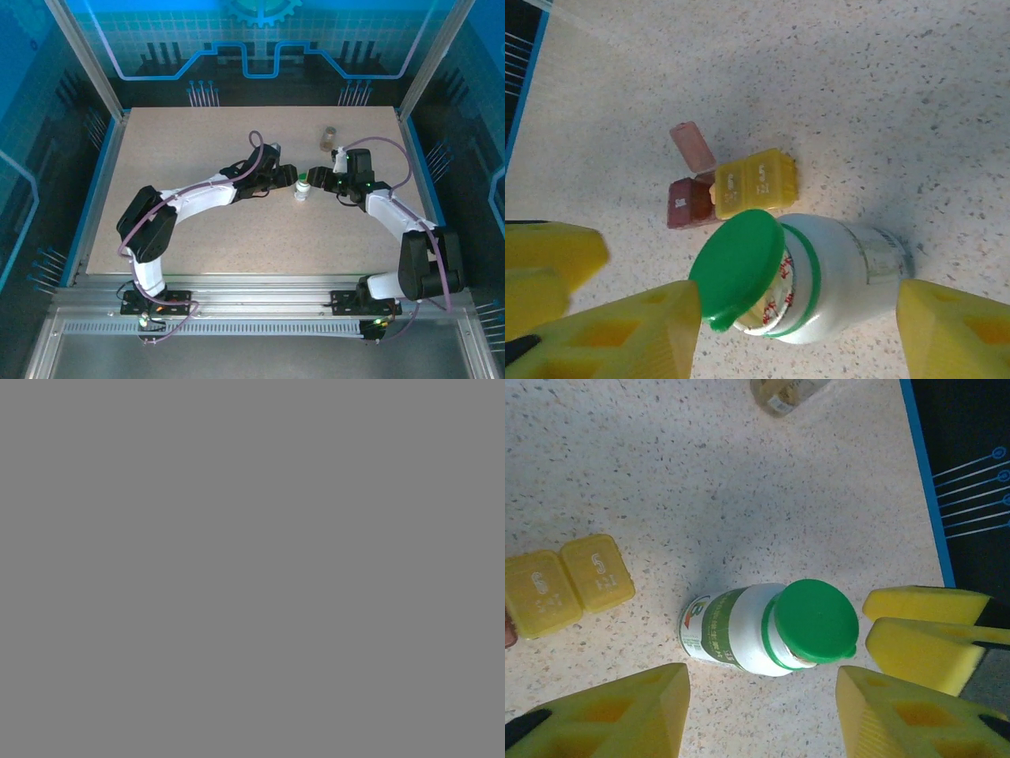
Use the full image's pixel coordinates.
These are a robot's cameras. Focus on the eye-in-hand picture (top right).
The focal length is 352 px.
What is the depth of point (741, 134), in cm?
29.0
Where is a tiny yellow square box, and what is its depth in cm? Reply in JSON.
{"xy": [756, 184], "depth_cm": 23.6}
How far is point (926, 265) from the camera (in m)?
0.187
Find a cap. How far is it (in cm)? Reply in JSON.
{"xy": [740, 264], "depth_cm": 10.9}
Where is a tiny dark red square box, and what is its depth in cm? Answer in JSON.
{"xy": [689, 204], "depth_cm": 27.3}
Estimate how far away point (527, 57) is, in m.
0.701
